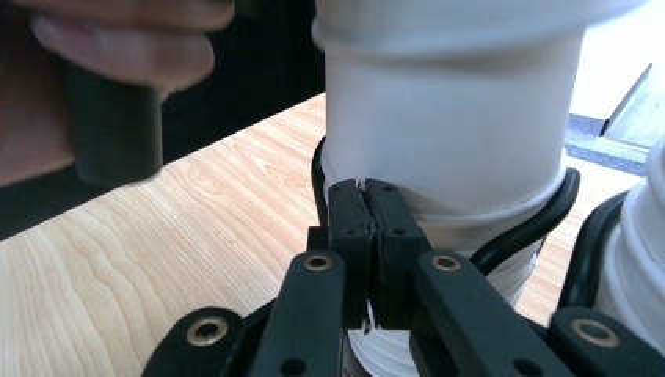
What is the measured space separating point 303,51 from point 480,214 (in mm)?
1308

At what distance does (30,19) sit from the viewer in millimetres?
81

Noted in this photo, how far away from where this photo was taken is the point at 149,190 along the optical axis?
36.5 cm

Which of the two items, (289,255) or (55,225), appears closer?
(289,255)

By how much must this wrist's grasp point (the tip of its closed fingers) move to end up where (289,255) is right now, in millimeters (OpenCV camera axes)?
(-42, 46, 157)

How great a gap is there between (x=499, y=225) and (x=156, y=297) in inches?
9.73

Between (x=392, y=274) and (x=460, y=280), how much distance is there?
1.5cm

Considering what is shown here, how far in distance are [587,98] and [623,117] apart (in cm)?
18.1

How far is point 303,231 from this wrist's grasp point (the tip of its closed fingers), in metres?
0.180

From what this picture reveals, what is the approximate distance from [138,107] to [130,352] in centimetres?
19.4

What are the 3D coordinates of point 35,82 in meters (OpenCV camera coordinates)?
(-0.079, -0.028, 0.090)

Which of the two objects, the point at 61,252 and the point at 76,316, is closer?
the point at 76,316

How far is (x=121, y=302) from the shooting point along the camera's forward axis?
9.91 inches

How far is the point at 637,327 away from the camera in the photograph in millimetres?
70

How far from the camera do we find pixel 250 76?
1183mm

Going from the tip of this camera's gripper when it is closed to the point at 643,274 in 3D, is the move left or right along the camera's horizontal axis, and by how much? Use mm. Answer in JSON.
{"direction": "right", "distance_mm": 55}

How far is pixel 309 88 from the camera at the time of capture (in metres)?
1.363

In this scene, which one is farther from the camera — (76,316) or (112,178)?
(76,316)

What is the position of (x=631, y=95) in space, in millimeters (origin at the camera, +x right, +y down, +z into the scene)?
(1401, -435, 1584)

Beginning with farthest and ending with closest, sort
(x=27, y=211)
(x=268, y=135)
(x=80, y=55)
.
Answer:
(x=27, y=211)
(x=268, y=135)
(x=80, y=55)

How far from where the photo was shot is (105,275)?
0.903 feet

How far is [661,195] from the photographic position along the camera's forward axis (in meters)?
0.069

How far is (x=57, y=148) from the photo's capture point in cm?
10.2

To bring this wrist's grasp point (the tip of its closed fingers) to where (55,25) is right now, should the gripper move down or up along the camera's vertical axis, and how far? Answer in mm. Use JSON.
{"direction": "up", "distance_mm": 44}

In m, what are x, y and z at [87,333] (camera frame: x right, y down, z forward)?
(-0.169, 0.100, 0.233)

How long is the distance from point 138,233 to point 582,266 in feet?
1.084

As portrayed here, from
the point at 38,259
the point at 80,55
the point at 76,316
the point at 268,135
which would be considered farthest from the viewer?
the point at 268,135
